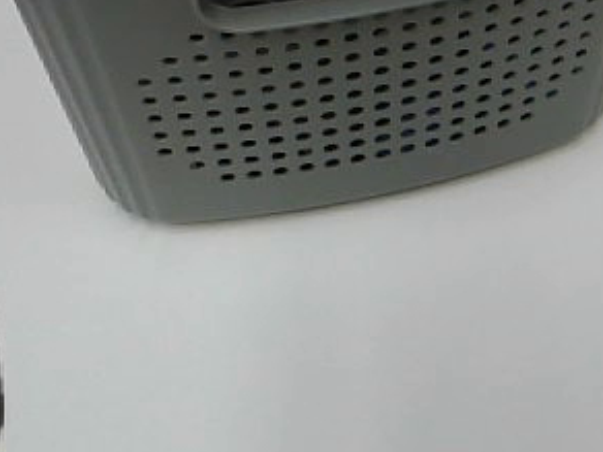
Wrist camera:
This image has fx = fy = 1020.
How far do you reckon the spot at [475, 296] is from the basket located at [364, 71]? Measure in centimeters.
I'd say 10.7 cm.
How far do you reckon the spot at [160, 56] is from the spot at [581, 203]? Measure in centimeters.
I'd say 19.3 cm.
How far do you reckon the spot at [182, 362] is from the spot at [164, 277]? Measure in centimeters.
I'd say 3.9 cm.
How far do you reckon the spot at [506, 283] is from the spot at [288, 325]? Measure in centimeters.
I'd say 8.8 cm.
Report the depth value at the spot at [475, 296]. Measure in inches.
The spot at [475, 296] sits about 16.0 in away.
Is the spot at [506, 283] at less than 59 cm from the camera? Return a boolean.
True
